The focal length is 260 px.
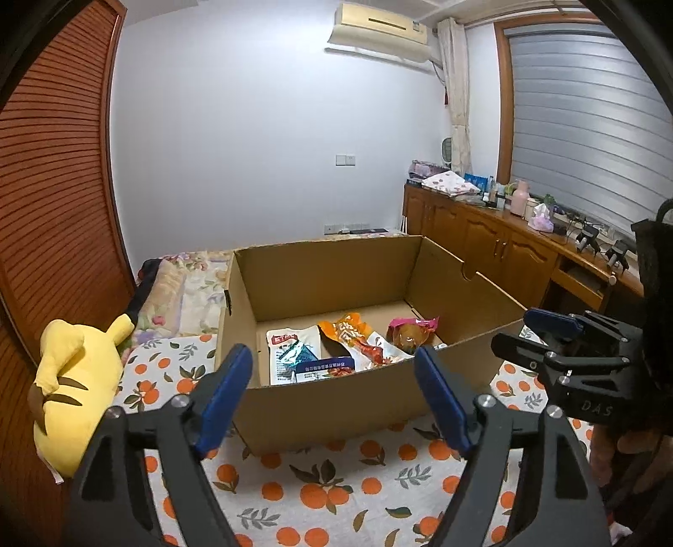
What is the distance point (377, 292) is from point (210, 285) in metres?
0.839

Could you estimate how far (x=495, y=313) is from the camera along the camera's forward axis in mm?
272

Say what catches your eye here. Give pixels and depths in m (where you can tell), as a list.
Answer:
- slatted wooden wardrobe [51,168]
- yellow plush toy [76,379]
- open cardboard box [337,404]: 0.182 m
- wooden cabinet [510,246]: 1.256 m

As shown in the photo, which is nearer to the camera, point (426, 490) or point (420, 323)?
point (426, 490)

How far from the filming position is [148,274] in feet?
2.944

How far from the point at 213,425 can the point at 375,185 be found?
7.547ft

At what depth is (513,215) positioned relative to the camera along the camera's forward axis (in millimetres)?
1393

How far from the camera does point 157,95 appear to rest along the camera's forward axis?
47.77 inches

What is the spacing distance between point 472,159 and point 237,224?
2052 mm

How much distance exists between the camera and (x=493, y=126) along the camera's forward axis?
1.492 metres

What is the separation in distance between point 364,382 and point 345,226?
2.170 metres

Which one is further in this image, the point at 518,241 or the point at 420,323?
the point at 518,241

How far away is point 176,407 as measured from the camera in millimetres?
63

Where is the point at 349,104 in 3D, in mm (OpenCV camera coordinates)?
(117, -1415, 1744)

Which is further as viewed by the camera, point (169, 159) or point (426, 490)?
point (169, 159)

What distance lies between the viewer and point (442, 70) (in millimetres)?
1713

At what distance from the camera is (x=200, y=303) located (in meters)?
0.886

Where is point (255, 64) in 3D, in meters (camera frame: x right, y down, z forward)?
(-0.597, -1.611, 1.366)
